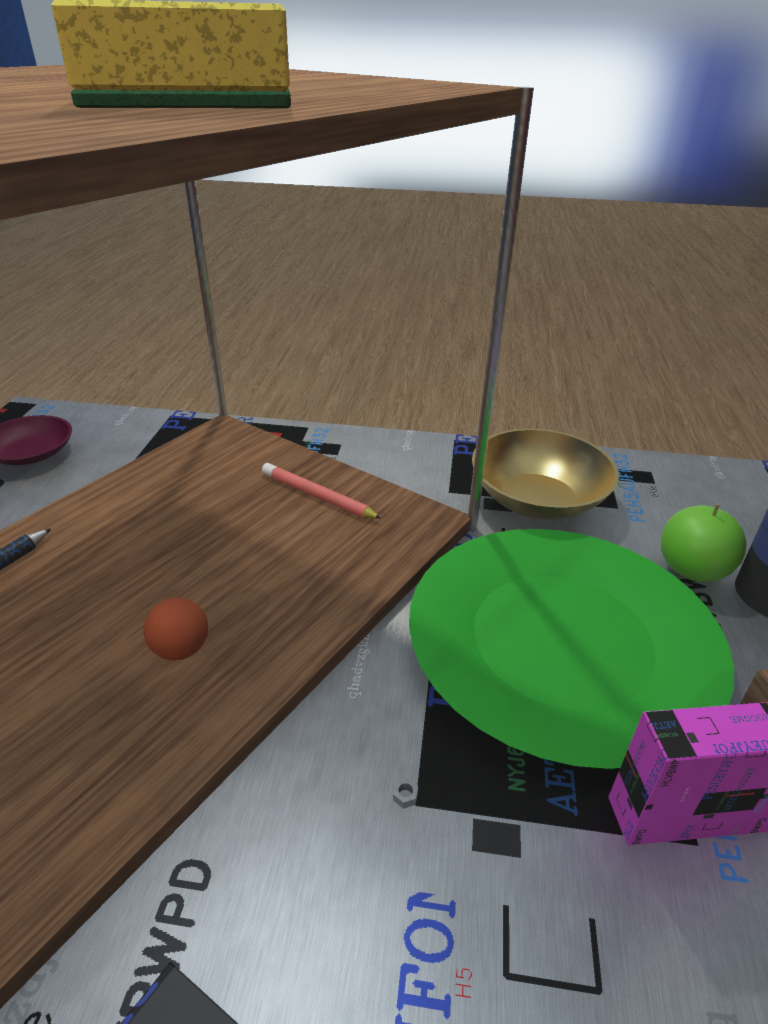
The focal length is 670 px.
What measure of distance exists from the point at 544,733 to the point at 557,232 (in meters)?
3.770

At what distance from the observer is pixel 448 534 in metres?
0.544

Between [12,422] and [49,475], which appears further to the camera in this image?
[12,422]

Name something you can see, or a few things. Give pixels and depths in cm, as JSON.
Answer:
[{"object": "plate", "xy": [564, 642], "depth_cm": 46.5}, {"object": "bowl", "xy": [547, 473], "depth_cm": 63.2}]

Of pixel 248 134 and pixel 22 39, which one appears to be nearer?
pixel 248 134

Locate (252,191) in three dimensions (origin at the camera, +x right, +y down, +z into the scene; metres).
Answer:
(-0.855, -2.083, 4.343)

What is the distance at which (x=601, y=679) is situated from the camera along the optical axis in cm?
44.0

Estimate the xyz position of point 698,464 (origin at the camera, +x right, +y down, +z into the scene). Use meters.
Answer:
(0.311, -0.047, 0.660)

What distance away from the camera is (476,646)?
460mm

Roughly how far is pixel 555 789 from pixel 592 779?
0.078 feet

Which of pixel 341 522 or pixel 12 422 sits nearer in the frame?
pixel 341 522

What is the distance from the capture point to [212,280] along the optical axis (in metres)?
2.924

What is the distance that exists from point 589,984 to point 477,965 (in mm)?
51

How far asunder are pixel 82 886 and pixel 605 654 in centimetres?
33.6

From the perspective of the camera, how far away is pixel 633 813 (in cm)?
34.6

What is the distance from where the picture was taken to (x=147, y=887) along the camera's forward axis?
33.5 centimetres

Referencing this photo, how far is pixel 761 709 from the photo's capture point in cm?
33.2

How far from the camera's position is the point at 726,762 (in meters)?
0.315
